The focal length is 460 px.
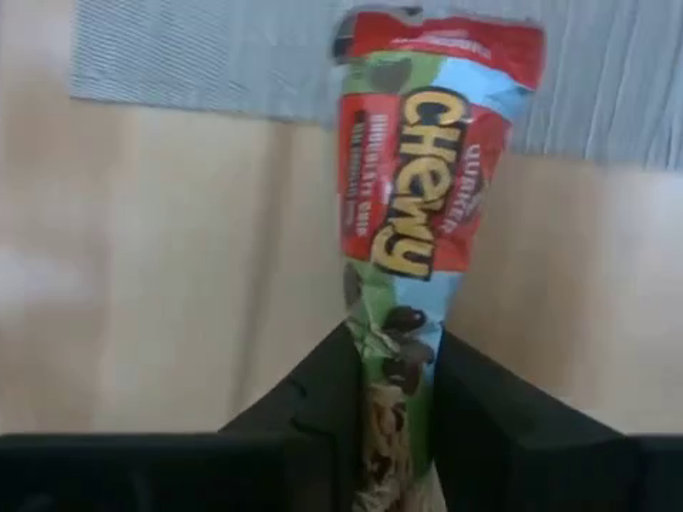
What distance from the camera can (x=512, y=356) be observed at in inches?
3.90

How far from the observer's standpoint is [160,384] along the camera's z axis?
0.405 ft

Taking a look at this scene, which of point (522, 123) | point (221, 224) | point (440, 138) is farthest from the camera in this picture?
point (221, 224)

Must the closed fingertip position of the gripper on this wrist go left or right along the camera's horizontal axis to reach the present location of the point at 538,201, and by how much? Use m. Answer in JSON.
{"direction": "right", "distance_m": 0.029}

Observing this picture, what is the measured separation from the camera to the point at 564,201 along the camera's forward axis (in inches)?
3.73

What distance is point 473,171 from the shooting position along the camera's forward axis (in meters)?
0.077

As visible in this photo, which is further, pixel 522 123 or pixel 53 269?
pixel 53 269

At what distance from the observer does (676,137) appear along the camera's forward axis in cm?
8.9

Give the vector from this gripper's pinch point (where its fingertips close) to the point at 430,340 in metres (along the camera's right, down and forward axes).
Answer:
(0.004, -0.005, -0.030)

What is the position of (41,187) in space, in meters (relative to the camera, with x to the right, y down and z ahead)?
(-0.084, -0.019, 0.130)

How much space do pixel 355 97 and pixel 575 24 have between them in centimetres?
5.0

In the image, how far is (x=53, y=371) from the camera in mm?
133

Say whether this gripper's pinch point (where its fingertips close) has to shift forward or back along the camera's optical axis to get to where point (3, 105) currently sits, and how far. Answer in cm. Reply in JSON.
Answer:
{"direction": "forward", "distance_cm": 2.3}

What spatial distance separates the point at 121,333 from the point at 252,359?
0.128 ft

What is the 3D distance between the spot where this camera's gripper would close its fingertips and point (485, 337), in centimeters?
2.2

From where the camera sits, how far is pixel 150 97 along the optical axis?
119 millimetres

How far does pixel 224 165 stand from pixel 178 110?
19 millimetres

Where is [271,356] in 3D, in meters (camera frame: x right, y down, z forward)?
(-0.017, 0.025, 0.114)

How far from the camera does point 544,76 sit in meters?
0.094

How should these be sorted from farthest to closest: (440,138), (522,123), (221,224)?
(221,224) > (522,123) > (440,138)

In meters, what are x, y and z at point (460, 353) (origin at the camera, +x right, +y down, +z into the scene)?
(0.022, 0.018, 0.085)

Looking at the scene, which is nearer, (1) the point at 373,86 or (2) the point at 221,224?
(1) the point at 373,86

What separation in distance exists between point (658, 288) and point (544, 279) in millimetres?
21

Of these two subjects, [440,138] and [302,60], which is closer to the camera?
[440,138]

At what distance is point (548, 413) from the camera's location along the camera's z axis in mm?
64

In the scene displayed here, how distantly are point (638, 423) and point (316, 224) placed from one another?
80 millimetres
